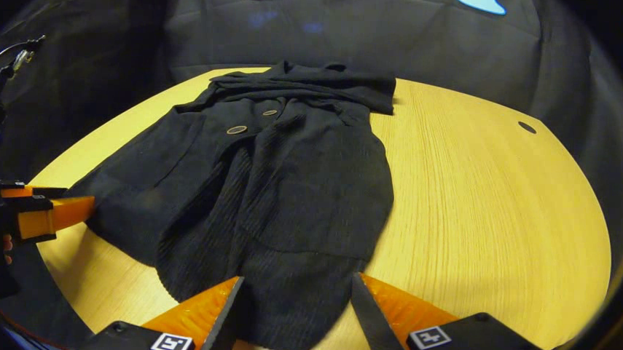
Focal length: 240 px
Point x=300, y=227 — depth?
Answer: 16.8 centimeters
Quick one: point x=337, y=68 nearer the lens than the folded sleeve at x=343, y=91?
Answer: no
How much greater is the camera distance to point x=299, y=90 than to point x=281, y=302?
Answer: 23.7 centimeters
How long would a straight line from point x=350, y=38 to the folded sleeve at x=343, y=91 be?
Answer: 45.9 centimeters
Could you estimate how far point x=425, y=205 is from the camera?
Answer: 19.5 centimeters
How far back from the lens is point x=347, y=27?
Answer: 63.8 centimeters
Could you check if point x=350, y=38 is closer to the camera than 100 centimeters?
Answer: yes
